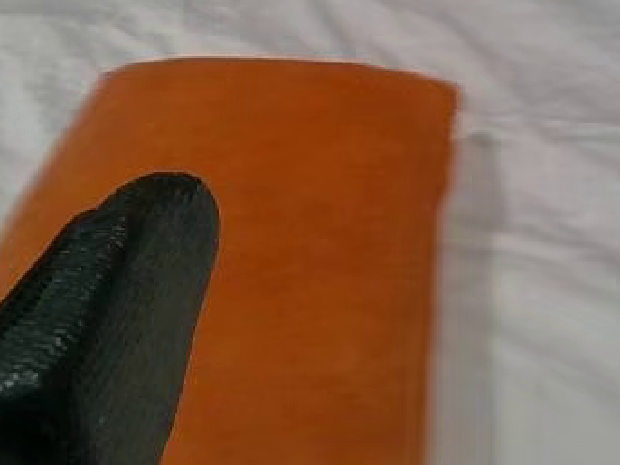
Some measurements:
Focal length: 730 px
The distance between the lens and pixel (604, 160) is 44.0 cm.
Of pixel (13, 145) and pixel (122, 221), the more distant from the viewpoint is pixel (13, 145).
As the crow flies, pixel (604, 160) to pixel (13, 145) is 39.4 cm.
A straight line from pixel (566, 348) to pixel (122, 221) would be 32.2 cm long.
